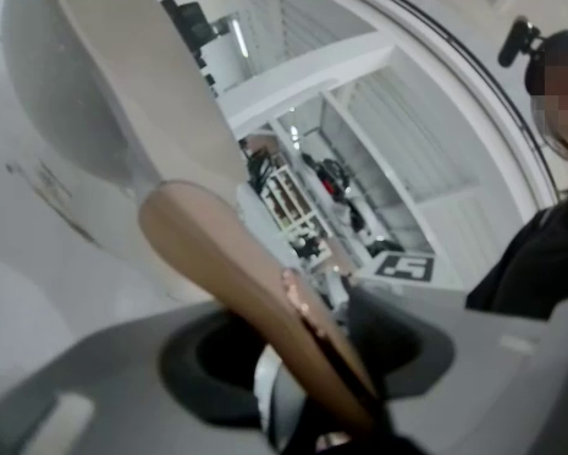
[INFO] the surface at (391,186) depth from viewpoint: 1.01 metres
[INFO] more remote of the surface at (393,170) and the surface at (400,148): the surface at (393,170)
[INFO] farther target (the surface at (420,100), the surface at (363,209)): the surface at (420,100)
